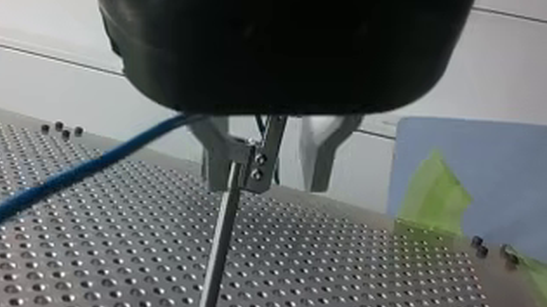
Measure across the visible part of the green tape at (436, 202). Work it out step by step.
True size ~ 6.9 cm
Opposite edges: (410, 182), (469, 202)
Size in pixels = sqrt((469 - 410)**2 + (202 - 182)**2) = 62 px
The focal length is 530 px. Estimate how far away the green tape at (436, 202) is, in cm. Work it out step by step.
Distance = focal length * true size / size in pixels = 530 * 6.9 / 62 = 59.0 cm
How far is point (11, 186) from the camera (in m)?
0.461
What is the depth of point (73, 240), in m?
0.384
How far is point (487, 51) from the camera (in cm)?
110.3
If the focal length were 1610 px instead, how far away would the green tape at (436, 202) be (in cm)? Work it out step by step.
Distance = focal length * true size / size in pixels = 1610 * 6.9 / 62 = 179.2 cm
